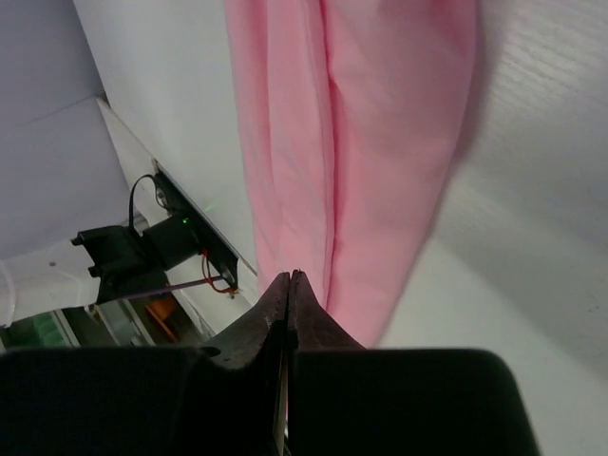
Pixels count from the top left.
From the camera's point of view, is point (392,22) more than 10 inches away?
no
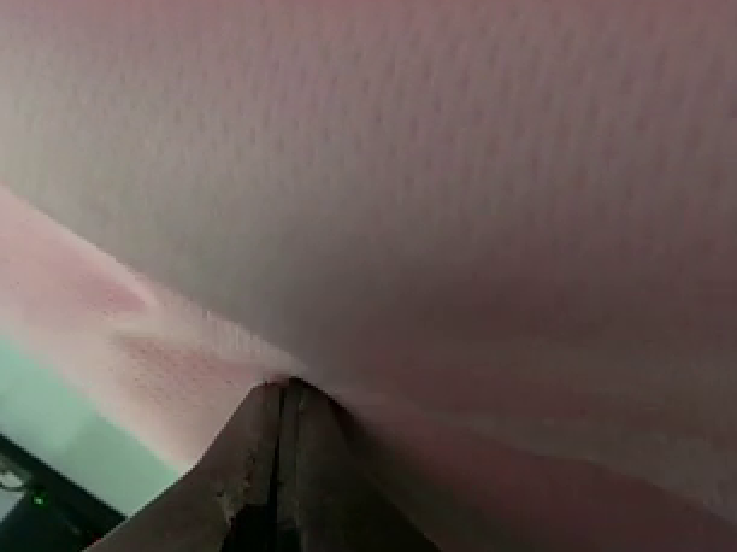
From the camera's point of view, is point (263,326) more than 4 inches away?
yes
